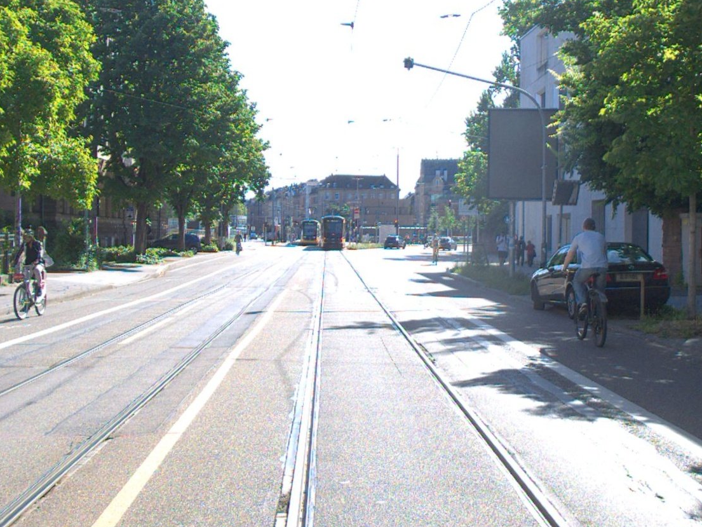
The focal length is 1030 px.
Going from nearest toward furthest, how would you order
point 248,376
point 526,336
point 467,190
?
point 248,376 < point 526,336 < point 467,190

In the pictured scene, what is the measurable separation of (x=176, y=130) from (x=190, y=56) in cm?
360

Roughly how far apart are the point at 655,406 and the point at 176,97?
4565 centimetres

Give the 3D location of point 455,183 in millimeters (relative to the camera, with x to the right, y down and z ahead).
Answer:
(4406, -3220, 43252)

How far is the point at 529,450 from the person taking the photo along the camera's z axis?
7365 mm

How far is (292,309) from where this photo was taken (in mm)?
20805

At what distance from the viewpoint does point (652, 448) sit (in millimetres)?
7293

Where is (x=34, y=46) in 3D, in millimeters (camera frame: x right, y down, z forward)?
(-8992, -5866, 29111)

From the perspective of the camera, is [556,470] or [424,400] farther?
[424,400]

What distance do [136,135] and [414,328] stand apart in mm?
36493

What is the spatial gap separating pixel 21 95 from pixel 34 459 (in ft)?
69.1

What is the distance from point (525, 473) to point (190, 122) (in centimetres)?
4711

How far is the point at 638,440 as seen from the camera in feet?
24.9

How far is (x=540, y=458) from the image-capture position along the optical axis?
7209mm

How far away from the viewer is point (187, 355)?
13.3 meters

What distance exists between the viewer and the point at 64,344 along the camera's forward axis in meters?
14.4

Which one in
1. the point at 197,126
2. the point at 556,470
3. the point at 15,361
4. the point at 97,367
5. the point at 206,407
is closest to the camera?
the point at 556,470

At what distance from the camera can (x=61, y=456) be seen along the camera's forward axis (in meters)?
7.20

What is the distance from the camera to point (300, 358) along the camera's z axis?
12750 mm

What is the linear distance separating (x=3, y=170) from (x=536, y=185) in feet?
61.3

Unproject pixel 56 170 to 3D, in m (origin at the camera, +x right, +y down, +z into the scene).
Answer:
(-8.45, -2.53, 29.46)

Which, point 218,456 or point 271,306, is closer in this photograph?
point 218,456
